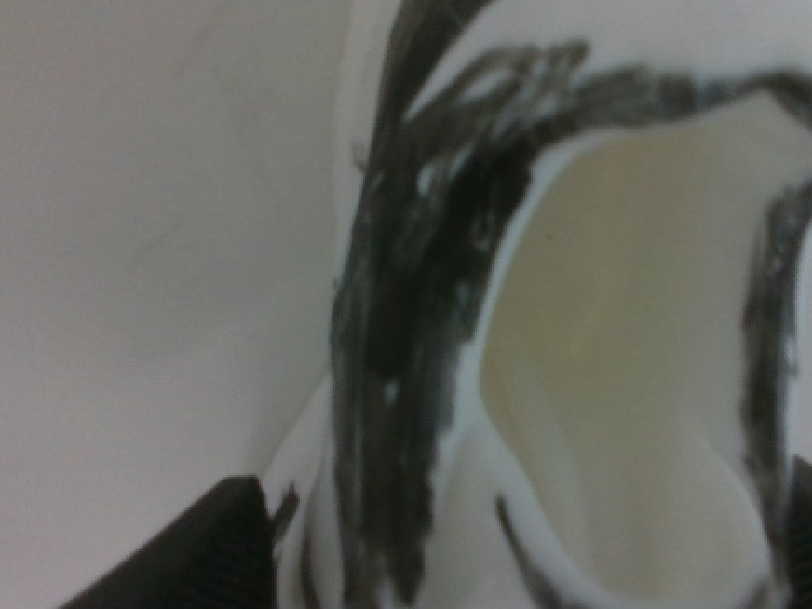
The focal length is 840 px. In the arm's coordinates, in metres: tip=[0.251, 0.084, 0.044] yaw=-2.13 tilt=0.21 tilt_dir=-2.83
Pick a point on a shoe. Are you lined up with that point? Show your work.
Shoe: pixel (587, 339)
Spot straight below the gripper: (529, 527)
Offset right in the picture ≈ 0.012 m
Offset up in the picture ≈ 0.022 m
Picture right, in the arm's axes = (cos(yaw), sin(yaw)) = (cos(-2.13), sin(-2.13)) = (-0.531, -0.848)
Picture up, in the arm's axes = (-sin(yaw), cos(yaw)) = (0.848, -0.531)
Move = offset right × picture right + offset up × picture up = 0.012 × (-0.531, -0.848) + 0.022 × (0.848, -0.531) = (0.012, -0.022) m
Target = tip + move = (0.251, 0.084) + (0.012, -0.022) = (0.263, 0.062) m
Distance to move = √(0.012² + (-0.022)²) = 0.025 m
Lined up (within 0.02 m)? 0.025 ≥ 0.02, so no
